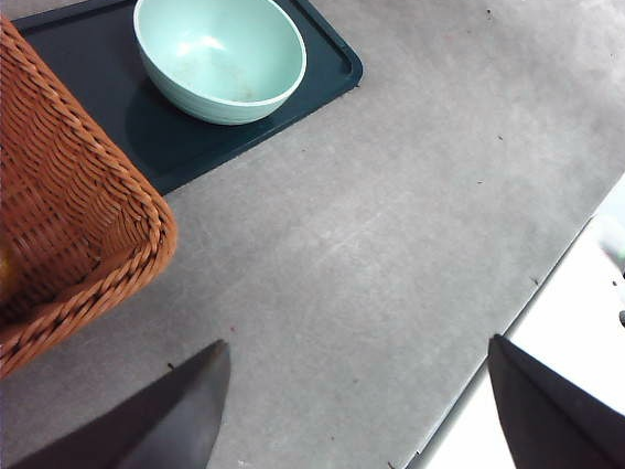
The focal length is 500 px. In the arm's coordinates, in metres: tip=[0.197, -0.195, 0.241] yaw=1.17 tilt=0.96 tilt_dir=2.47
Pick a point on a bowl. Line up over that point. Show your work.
Bowl: pixel (224, 53)
Where the gripper would land: (233, 463)
Gap right in the image ≈ -0.049 m
Gap up in the image ≈ 0.306 m
Image right, in the arm's axes = (cos(yaw), sin(yaw)) = (cos(1.17), sin(1.17)) = (0.390, 0.921)
Image up, in the arm's axes = (-sin(yaw), cos(yaw)) = (-0.921, 0.390)
Move = gap right × image right + gap up × image up = -0.049 × (0.390, 0.921) + 0.306 × (-0.921, 0.390) = (-0.301, 0.074) m
Target = tip + move = (0.197, -0.195) + (-0.301, 0.074) = (-0.104, -0.121) m
Distance to move = √((-0.301)² + 0.074²) = 0.310 m
Lined up before moving (within 0.02 m)? 0.310 ≥ 0.02, so no
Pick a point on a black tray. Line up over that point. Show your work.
Black tray: pixel (84, 40)
Where the gripper would land: (233, 463)
Gap right in the image ≈ -0.149 m
Gap up in the image ≈ 0.281 m
Image right, in the arm's axes = (cos(yaw), sin(yaw)) = (cos(1.17), sin(1.17)) = (0.390, 0.921)
Image up, in the arm's axes = (-sin(yaw), cos(yaw)) = (-0.921, 0.390)
Move = gap right × image right + gap up × image up = -0.149 × (0.390, 0.921) + 0.281 × (-0.921, 0.390) = (-0.317, -0.028) m
Target = tip + move = (0.197, -0.195) + (-0.317, -0.028) = (-0.120, -0.223) m
Distance to move = √((-0.317)² + (-0.028)²) = 0.318 m
Lined up before moving (within 0.02 m)? 0.318 ≥ 0.02, so no
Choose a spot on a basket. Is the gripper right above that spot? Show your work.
Basket: pixel (89, 230)
Where the gripper would land: (233, 463)
Gap right in the image ≈ -0.105 m
Gap up in the image ≈ 0.122 m
Image right, in the arm's axes = (cos(yaw), sin(yaw)) = (cos(1.17), sin(1.17)) = (0.390, 0.921)
Image up, in the arm's axes = (-sin(yaw), cos(yaw)) = (-0.921, 0.390)
Move = gap right × image right + gap up × image up = -0.105 × (0.390, 0.921) + 0.122 × (-0.921, 0.390) = (-0.153, -0.049) m
Target = tip + move = (0.197, -0.195) + (-0.153, -0.049) = (0.044, -0.244) m
Distance to move = √((-0.153)² + (-0.049)²) = 0.161 m
Lined up (within 0.02 m)? 0.161 ≥ 0.02, so no
